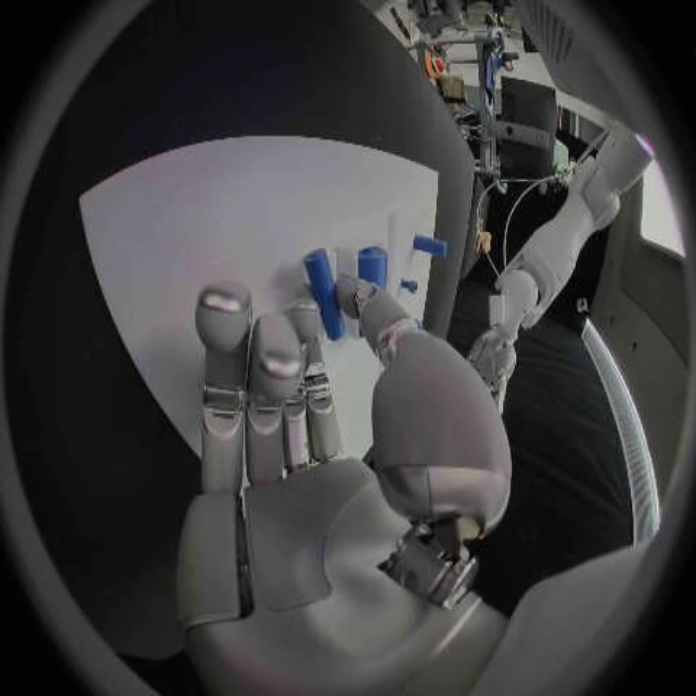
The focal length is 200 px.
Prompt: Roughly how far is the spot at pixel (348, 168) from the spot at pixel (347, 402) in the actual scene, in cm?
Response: 19.6

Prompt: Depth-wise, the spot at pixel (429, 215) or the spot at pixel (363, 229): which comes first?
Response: spot at pixel (363, 229)

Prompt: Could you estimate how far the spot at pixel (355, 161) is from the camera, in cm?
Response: 12.7

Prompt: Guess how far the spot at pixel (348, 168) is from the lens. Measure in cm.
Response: 12.6

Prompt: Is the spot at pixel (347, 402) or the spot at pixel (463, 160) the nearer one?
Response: spot at pixel (347, 402)

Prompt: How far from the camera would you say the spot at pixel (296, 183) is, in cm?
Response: 10.2

